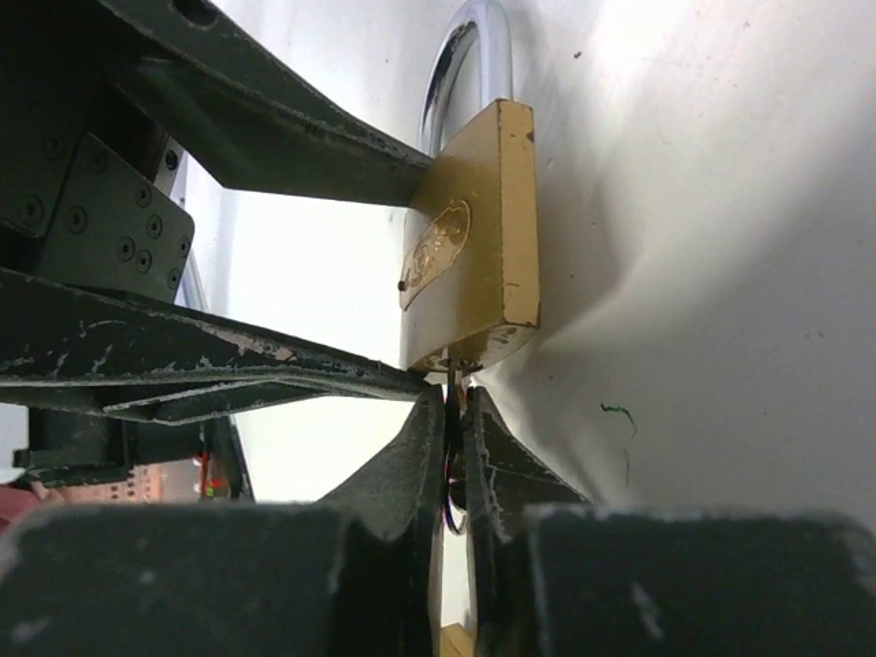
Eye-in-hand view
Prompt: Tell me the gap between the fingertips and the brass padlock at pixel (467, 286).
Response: My estimate: 3.7 cm.

